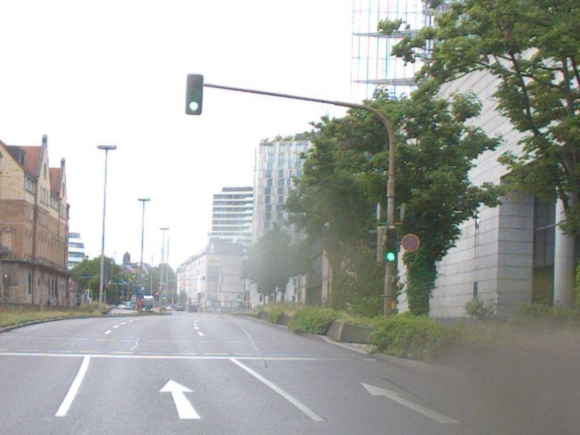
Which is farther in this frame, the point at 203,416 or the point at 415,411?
the point at 415,411

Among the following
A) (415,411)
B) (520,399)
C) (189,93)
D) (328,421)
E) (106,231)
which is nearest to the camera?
(328,421)

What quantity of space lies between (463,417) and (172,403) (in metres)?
3.57

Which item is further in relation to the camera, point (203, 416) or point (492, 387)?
point (492, 387)

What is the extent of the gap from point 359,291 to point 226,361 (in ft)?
67.6

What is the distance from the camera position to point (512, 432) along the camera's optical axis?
439 inches

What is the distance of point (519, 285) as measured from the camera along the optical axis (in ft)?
149

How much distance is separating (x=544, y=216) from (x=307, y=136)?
1040cm

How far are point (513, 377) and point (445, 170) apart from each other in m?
18.5

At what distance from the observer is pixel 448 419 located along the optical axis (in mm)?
12332

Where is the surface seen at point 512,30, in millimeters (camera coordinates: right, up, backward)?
(4225, 3400, -21090)

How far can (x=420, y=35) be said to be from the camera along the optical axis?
2271 centimetres

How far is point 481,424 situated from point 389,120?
2212 centimetres

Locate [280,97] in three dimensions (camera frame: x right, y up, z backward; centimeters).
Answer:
(-28, 290, -2727)

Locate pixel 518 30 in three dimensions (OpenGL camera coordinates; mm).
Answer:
(3921, 3071, -19091)

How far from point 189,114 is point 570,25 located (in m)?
10.3

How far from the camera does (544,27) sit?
20.7 metres

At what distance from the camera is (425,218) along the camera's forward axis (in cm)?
3457

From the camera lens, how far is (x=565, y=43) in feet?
61.9

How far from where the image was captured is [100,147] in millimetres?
77515

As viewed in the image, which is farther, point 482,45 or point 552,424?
point 482,45

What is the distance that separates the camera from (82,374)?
1722cm

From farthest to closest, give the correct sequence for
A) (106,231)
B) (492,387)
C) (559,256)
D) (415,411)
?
(106,231) → (559,256) → (492,387) → (415,411)
